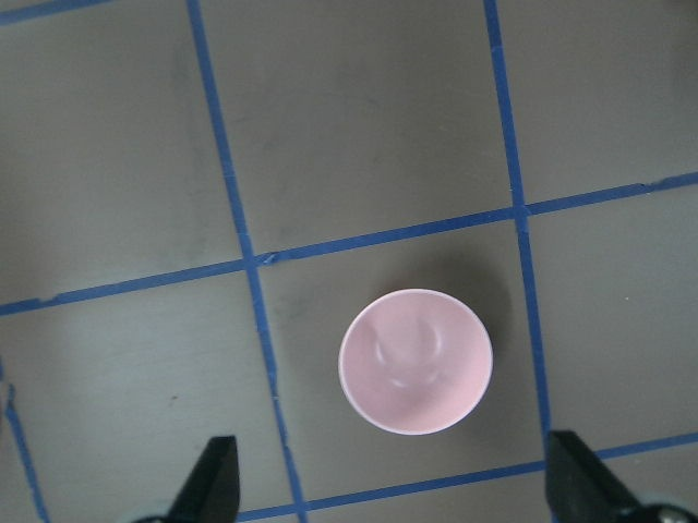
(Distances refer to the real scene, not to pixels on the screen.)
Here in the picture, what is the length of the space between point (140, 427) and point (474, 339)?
0.311 m

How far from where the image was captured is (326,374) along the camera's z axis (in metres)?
0.455

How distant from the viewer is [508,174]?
0.425 meters

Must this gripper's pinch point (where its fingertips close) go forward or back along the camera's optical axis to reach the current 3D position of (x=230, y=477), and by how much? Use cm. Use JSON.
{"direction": "back", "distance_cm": 2.4}

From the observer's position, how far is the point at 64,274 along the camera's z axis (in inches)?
17.33

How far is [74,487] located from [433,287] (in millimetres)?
383

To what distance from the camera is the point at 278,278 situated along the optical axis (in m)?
0.440

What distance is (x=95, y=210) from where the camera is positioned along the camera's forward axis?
432mm

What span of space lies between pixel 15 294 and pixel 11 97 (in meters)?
0.168

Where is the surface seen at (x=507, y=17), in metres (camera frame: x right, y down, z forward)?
(0.126, -0.197, 0.405)

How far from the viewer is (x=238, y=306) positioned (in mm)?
444

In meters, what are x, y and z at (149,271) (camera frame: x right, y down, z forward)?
(-0.174, 0.007, 0.439)

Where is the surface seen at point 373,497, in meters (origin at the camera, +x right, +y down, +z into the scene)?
(0.022, 0.219, 0.473)

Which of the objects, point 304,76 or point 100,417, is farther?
point 100,417

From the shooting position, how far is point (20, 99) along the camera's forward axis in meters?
0.417

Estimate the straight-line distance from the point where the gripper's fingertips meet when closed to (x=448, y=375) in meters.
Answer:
0.289

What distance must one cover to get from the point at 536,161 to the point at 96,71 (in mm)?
370

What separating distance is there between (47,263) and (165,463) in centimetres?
20.9

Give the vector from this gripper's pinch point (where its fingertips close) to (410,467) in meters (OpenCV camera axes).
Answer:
(0.043, 0.132, 0.308)

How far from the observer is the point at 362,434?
1.521 ft

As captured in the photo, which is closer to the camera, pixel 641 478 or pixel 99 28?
pixel 99 28

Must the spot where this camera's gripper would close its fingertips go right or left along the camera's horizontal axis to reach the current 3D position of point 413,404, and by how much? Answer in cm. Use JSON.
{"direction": "right", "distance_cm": 4.2}

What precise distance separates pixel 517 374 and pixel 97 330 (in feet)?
1.232

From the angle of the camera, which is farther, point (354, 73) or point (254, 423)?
point (254, 423)

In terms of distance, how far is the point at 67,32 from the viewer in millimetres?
409
